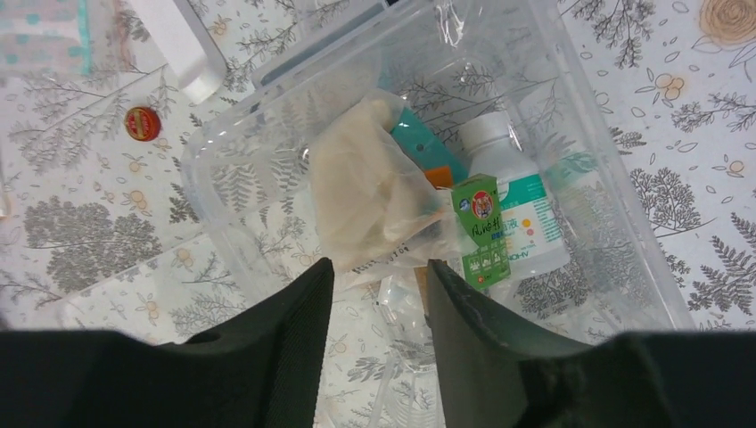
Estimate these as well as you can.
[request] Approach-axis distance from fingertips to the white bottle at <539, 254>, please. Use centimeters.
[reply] 4.2 centimeters
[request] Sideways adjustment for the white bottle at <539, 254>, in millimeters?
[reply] right 90 millimeters
